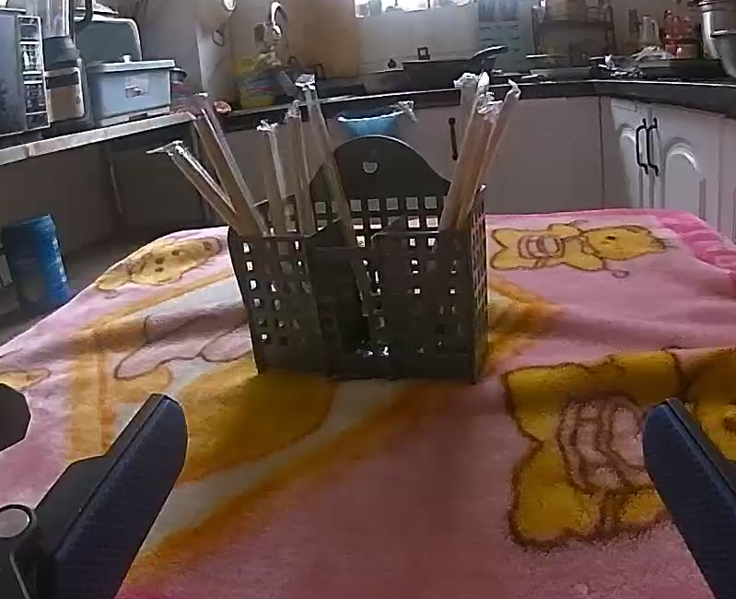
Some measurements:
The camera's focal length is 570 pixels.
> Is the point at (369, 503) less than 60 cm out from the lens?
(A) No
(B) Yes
(B) Yes
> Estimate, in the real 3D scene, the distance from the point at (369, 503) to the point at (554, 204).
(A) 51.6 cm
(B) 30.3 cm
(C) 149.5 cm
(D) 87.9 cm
(C) 149.5 cm
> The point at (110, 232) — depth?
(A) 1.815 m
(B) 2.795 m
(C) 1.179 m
(A) 1.815 m
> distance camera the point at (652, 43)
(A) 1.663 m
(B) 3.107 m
(A) 1.663 m
